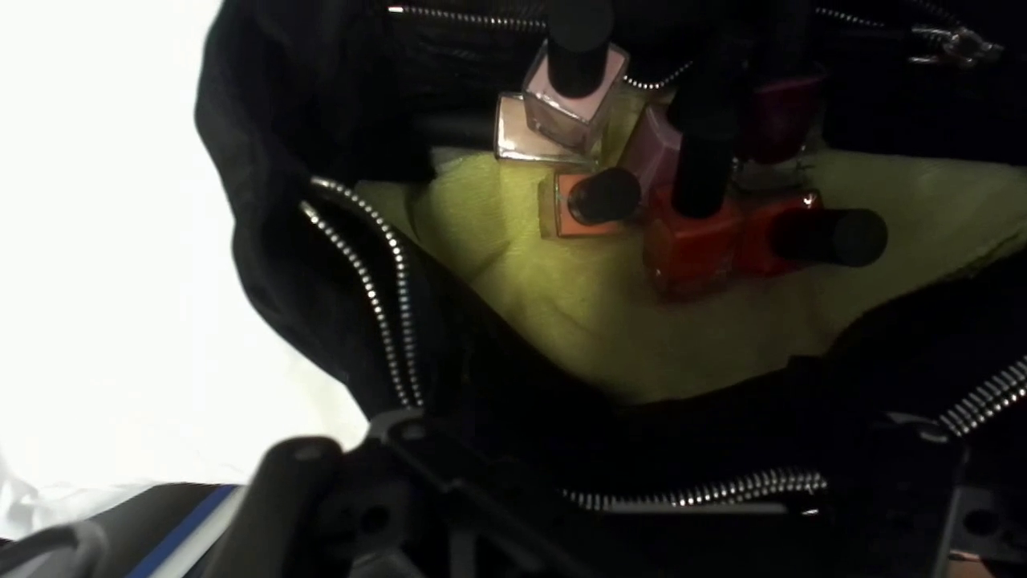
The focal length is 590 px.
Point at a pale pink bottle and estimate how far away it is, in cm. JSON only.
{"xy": [579, 67], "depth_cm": 16.2}
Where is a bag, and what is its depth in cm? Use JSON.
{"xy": [326, 71], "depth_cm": 17.1}
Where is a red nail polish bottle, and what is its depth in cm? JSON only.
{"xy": [800, 234], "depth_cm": 19.0}
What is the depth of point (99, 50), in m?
0.29
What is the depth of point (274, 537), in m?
0.09
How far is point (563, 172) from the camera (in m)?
0.23
